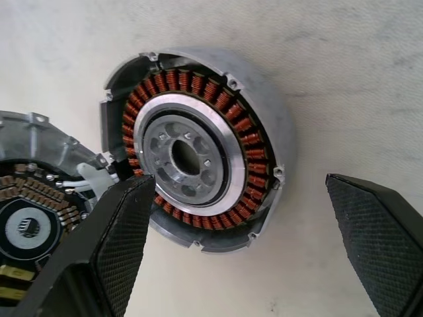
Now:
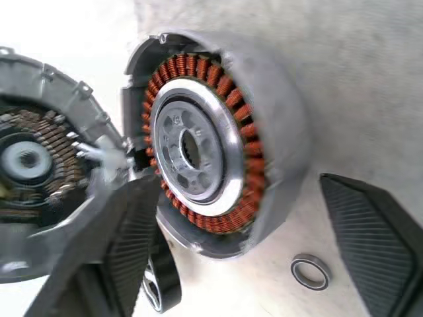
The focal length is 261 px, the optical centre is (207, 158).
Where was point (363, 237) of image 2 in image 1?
on the gripper
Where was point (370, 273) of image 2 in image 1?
on the gripper
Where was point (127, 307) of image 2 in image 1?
on the gripper
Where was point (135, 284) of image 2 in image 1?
on the gripper
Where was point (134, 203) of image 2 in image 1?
on the gripper
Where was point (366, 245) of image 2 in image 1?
on the gripper
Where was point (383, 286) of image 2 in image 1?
on the gripper
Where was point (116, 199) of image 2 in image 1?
on the gripper
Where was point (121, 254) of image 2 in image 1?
on the gripper
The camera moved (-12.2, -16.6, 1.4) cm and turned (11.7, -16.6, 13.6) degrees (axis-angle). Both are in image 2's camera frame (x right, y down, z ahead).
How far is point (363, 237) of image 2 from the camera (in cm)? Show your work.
In image 1: it moves with the camera, so can't triangulate
Depth by eye ~ 7.2 cm
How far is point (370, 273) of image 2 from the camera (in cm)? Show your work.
In image 1: it moves with the camera, so can't triangulate
Depth by eye ~ 7.0 cm
